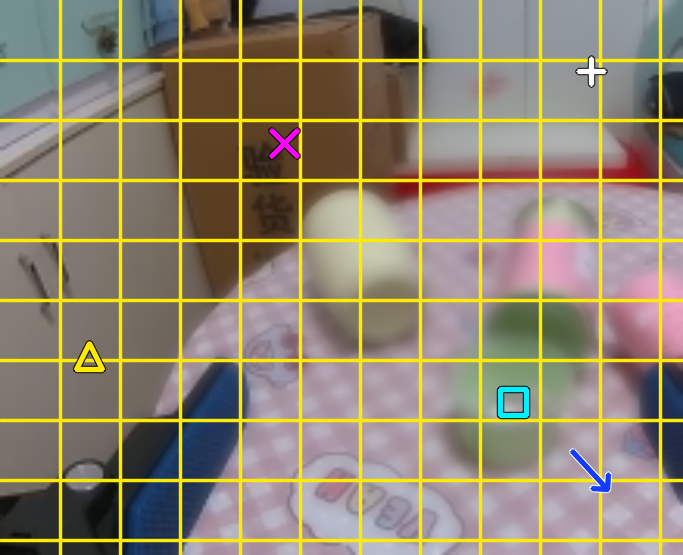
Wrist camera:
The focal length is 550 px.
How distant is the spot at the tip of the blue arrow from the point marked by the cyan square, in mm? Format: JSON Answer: {"estimate_mm": 75}
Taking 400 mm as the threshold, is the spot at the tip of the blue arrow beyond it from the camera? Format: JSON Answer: {"estimate": false}
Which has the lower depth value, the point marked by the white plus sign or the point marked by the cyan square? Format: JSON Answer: {"estimate": "point marked by the cyan square"}
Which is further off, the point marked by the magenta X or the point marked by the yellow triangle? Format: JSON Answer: {"estimate": "point marked by the magenta X"}
